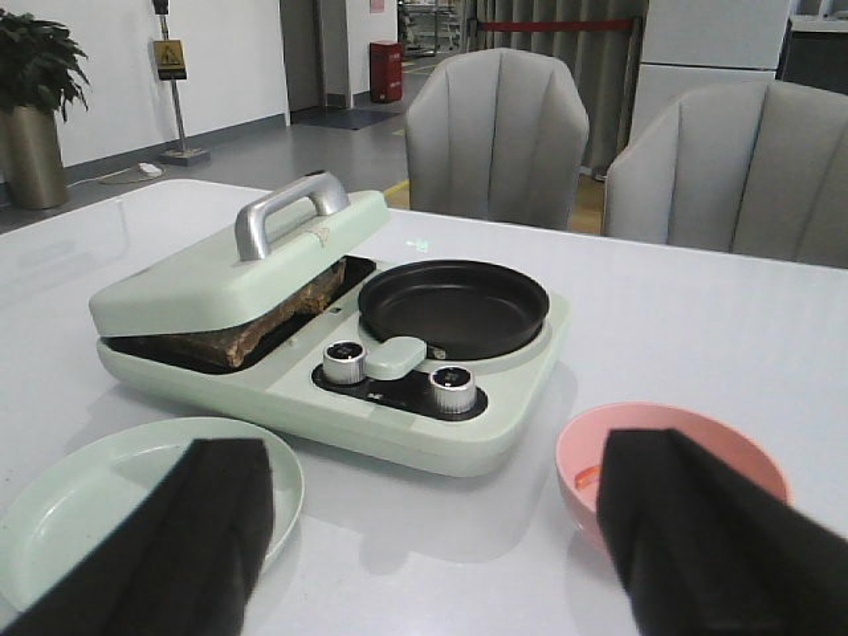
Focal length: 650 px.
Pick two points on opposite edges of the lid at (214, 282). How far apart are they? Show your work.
Real size ≈ 26.1 cm
Opposite edges: (124, 336), (372, 190)
Size in the image = √((372 - 124)² + (336 - 190)²) = 288 px
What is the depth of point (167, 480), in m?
0.092
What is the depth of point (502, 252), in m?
0.869
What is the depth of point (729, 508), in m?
0.081
